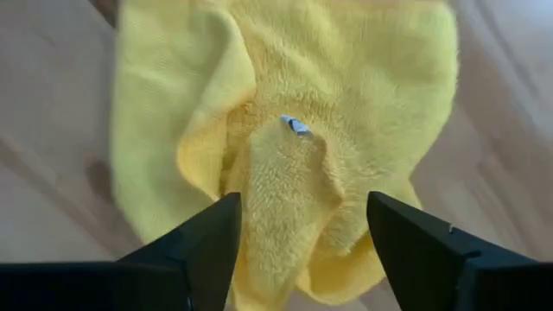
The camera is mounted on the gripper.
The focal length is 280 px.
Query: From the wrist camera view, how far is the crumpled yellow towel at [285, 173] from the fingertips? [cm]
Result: Around 3.6 cm to the crumpled yellow towel at [285, 173].
